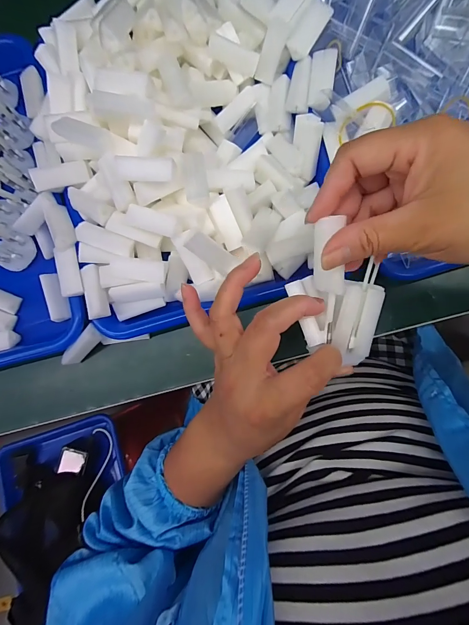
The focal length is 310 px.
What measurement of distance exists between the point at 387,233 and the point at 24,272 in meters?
0.334

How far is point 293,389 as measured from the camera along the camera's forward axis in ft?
0.580

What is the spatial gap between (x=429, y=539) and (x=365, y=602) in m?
0.053

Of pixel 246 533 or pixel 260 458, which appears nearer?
pixel 246 533

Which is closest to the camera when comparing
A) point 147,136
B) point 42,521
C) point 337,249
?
point 337,249

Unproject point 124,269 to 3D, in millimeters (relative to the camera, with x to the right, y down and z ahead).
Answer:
(-97, -39, 276)

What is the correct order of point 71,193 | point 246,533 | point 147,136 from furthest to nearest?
point 71,193
point 147,136
point 246,533

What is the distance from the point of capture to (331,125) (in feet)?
0.846

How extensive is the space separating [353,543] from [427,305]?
202 millimetres

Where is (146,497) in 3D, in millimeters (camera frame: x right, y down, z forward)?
(-75, 157, 278)

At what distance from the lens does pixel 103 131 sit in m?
0.253

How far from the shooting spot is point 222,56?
26.9cm

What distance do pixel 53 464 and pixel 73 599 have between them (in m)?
0.407

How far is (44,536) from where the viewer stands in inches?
23.95

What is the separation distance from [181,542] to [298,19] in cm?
45.0

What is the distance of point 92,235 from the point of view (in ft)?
0.875

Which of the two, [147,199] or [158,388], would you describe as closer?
[147,199]

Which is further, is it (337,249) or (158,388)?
(158,388)

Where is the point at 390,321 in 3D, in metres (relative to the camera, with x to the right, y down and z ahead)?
(0.145, 0.007, 0.287)

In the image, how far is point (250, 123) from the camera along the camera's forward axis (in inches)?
11.77

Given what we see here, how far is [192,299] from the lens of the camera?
0.215 m

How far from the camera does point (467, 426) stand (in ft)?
0.765

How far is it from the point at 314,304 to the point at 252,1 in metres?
0.272
